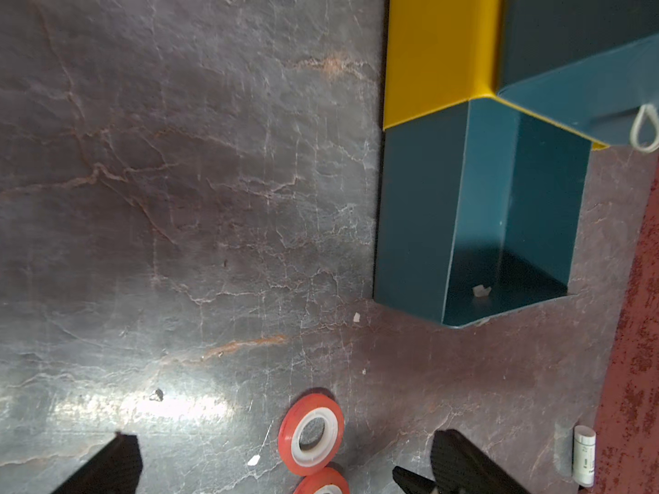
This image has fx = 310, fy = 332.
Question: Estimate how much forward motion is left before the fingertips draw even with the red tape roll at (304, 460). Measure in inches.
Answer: 3.0 in

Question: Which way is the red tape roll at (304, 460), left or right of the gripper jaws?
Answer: right

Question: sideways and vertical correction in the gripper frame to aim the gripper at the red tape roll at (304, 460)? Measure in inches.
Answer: 0.5 in to the right; 4.8 in down

